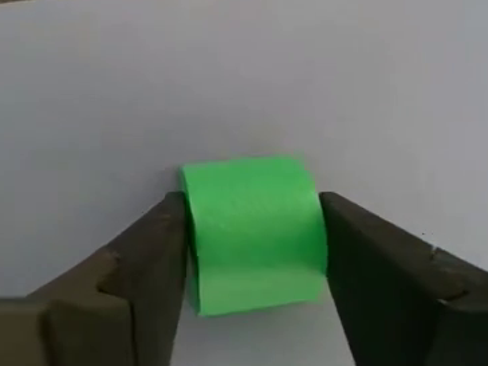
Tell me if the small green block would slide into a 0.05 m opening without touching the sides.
yes
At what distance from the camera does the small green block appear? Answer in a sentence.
The camera is separated from the small green block by 0.095 m.
